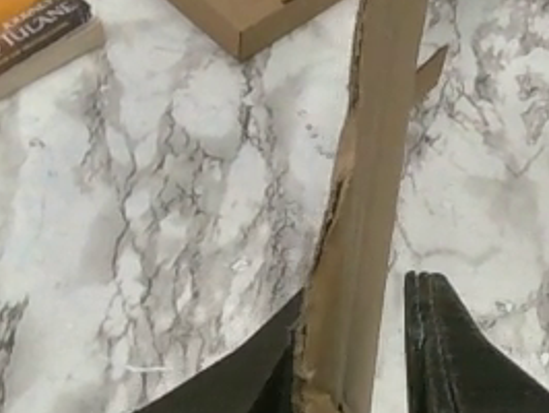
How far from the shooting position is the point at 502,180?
540 millimetres

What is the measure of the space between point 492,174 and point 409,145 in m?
0.060

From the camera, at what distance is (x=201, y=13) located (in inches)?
22.19

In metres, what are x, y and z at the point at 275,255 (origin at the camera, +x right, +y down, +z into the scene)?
(0.002, 0.029, 0.492)

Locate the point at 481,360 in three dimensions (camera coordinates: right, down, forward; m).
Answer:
(0.025, 0.019, 0.097)

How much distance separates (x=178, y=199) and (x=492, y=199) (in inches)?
8.02

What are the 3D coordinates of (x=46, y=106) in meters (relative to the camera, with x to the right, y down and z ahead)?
(-0.139, -0.062, 0.531)

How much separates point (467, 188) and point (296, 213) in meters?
0.118

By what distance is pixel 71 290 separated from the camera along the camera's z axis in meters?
0.468

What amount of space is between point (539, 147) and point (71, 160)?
0.312m

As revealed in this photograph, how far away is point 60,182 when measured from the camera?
50.3 centimetres

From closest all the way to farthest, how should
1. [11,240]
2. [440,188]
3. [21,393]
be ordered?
[21,393], [11,240], [440,188]

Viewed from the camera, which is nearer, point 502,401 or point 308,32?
point 502,401

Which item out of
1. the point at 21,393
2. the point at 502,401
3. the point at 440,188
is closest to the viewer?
the point at 502,401

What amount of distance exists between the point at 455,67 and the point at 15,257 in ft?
1.067

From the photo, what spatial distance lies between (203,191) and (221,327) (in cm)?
9.0

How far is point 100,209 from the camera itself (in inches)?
19.56

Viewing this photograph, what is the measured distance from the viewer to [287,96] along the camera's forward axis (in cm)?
55.7

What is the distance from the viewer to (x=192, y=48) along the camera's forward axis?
568 mm

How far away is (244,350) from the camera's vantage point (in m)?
0.106

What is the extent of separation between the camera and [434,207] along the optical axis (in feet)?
1.714

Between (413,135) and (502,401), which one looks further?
(413,135)

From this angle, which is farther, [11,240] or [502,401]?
[11,240]
